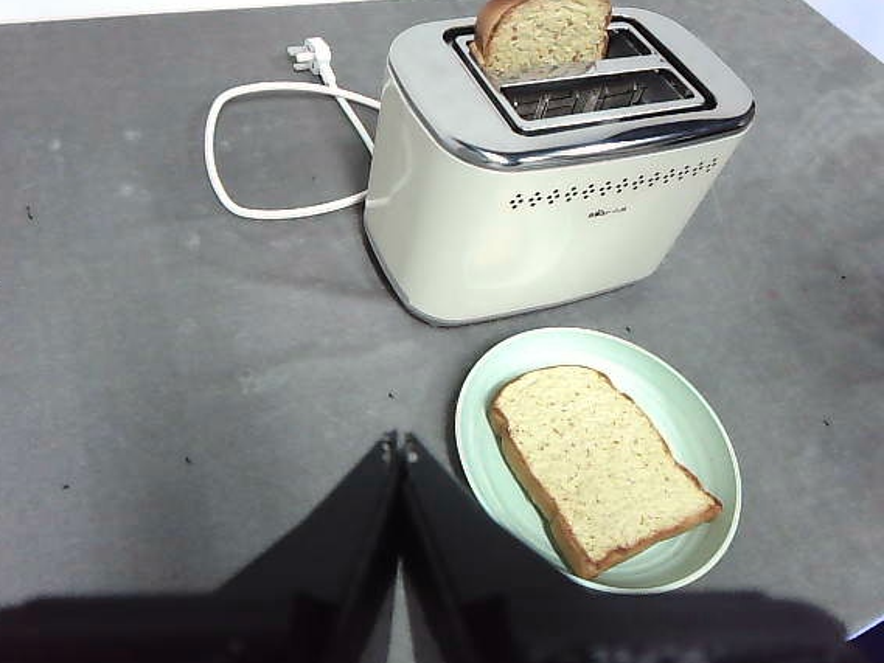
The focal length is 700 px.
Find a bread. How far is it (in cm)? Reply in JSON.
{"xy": [584, 452], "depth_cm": 47.4}
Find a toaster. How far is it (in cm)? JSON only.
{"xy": [536, 193], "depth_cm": 44.1}
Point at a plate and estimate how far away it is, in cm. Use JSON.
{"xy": [664, 395], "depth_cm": 52.2}
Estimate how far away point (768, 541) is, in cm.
48.6
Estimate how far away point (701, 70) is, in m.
0.497
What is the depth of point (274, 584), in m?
0.079
